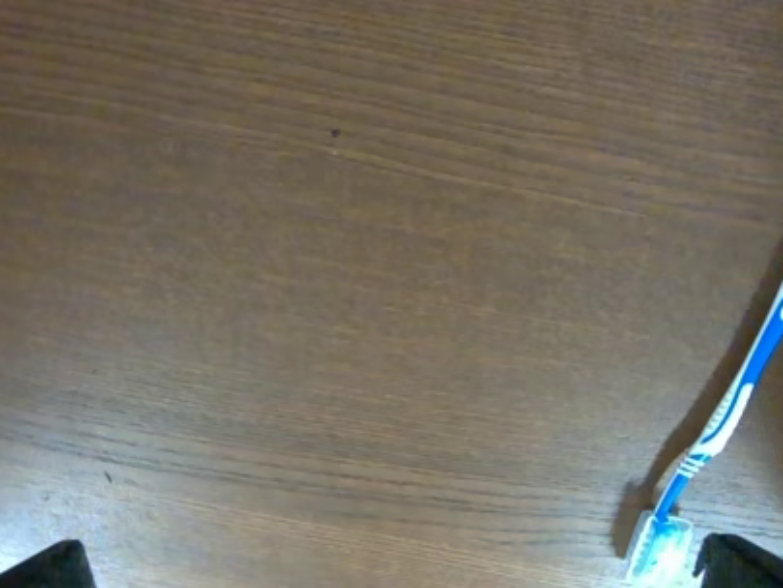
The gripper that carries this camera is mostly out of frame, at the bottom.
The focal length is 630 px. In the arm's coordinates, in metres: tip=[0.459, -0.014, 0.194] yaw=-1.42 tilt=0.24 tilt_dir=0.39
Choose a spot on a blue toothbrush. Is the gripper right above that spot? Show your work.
Blue toothbrush: at (658, 552)
Spot straight below the gripper: (427, 327)
Error right in the image ≈ 0.114 m
Error up in the image ≈ -0.106 m
Image right, in the arm's axes = (cos(yaw), sin(yaw)) = (cos(-1.42), sin(-1.42)) = (0.150, -0.989)
Image up, in the arm's axes = (-sin(yaw), cos(yaw)) = (0.989, 0.150)
Move = error right × image right + error up × image up = 0.114 × (0.150, -0.989) + (-0.106) × (0.989, 0.150) = (-0.088, -0.129) m
New position = tip + move = (0.459, -0.014) + (-0.088, -0.129) = (0.371, -0.143) m
Length of the move = √((-0.088)² + (-0.129)²) = 0.156 m
Lined up (within 0.02 m)? 0.156 ≥ 0.02, so no
